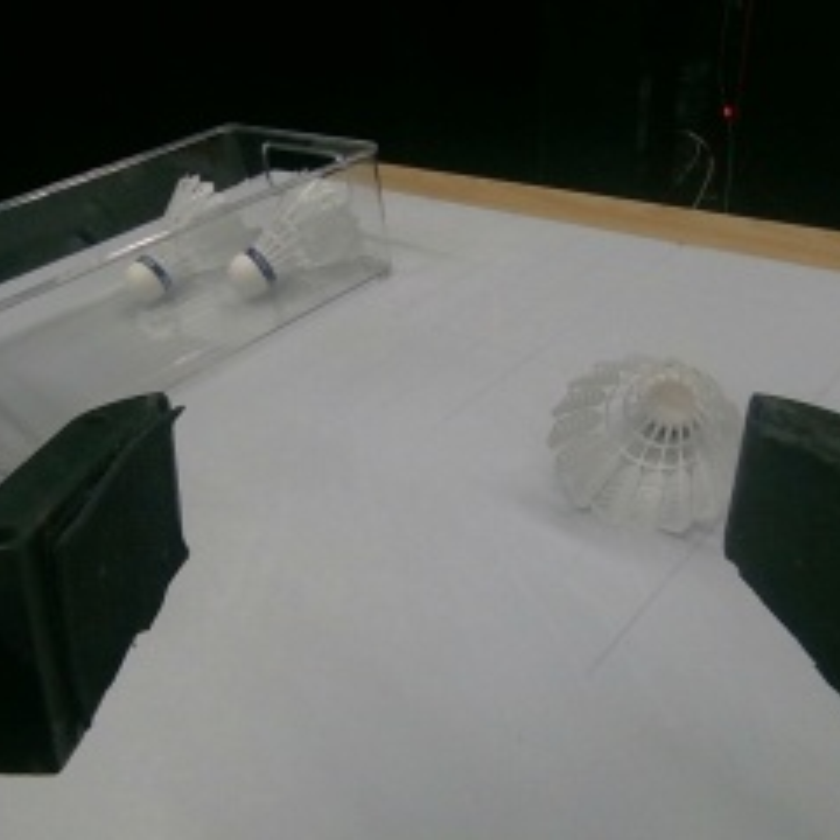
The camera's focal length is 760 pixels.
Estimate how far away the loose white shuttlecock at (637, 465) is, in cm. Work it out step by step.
Physical size: about 6.0 cm
Opposite edges: (625, 528), (659, 360)
Size in pixels = sqrt((659 - 625)^2 + (528 - 360)^2) = 171 px
Distance = focal length * physical size / size in pixels = 760 * 6.0 / 171 = 26.7 cm
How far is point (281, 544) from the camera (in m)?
0.28
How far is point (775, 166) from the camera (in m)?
1.72
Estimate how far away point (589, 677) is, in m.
0.22
